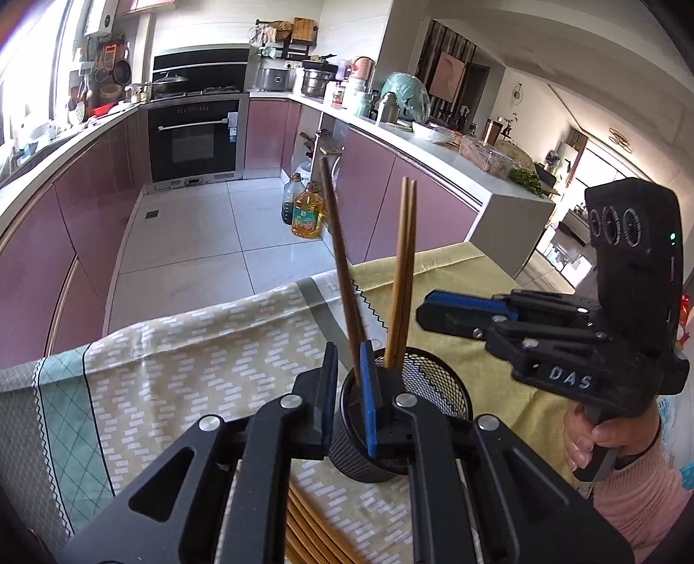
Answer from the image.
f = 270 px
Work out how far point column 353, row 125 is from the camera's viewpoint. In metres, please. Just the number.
1.103
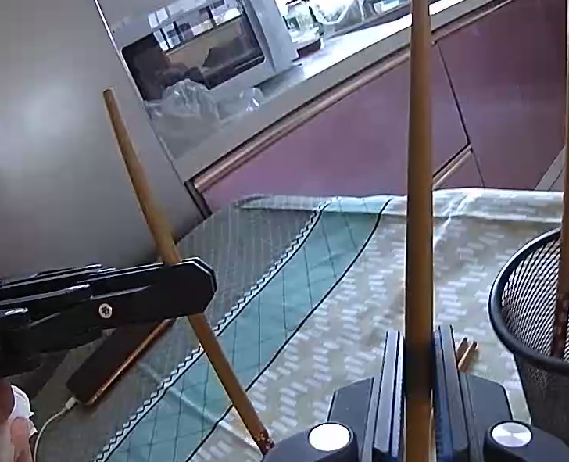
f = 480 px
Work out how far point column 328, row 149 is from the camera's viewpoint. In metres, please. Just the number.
0.928
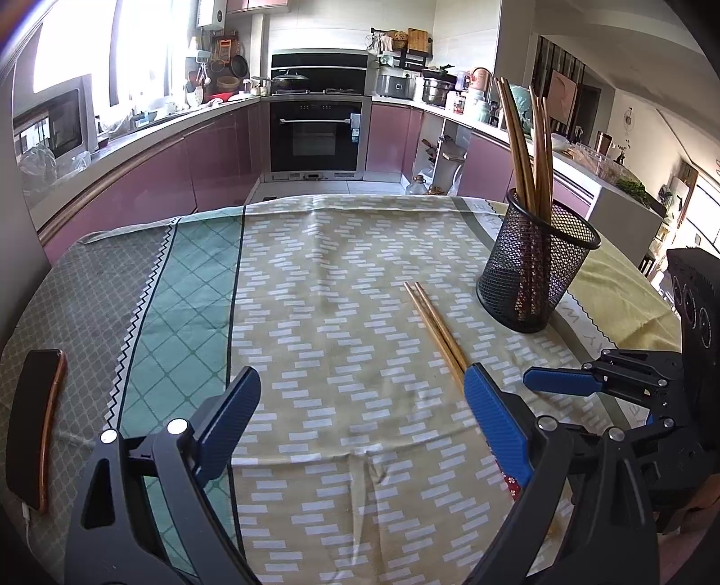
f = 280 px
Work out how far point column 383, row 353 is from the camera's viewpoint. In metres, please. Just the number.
0.184
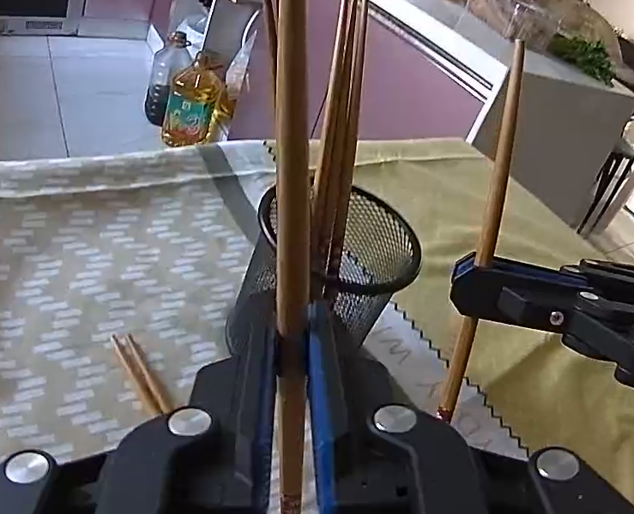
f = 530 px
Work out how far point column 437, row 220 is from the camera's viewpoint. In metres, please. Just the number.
0.493
